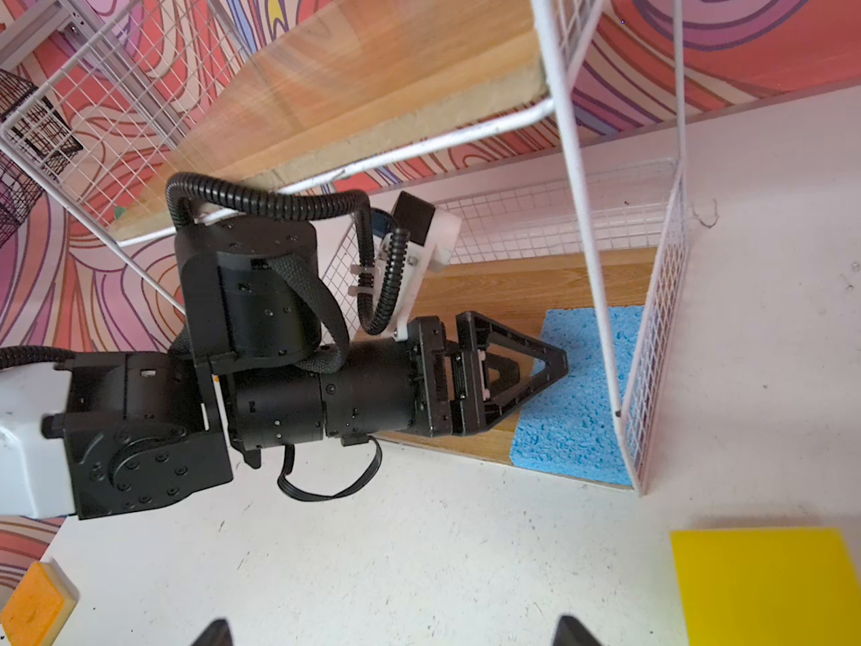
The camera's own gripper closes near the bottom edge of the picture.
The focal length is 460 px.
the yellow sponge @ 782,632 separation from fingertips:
8.6 in
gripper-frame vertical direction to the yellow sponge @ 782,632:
down
